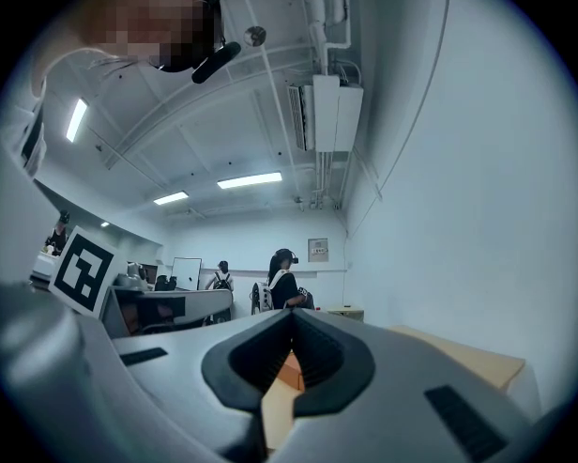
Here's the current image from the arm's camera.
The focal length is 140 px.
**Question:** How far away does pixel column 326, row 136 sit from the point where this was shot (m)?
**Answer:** 1.616 meters

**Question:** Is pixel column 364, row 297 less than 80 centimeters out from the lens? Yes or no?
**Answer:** No

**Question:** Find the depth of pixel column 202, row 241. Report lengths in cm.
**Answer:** 378.7 centimeters

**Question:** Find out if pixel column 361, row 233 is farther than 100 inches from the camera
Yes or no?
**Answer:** No

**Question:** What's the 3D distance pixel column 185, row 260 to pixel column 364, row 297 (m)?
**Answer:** 4.548 meters

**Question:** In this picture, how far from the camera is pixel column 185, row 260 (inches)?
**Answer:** 141.0 inches

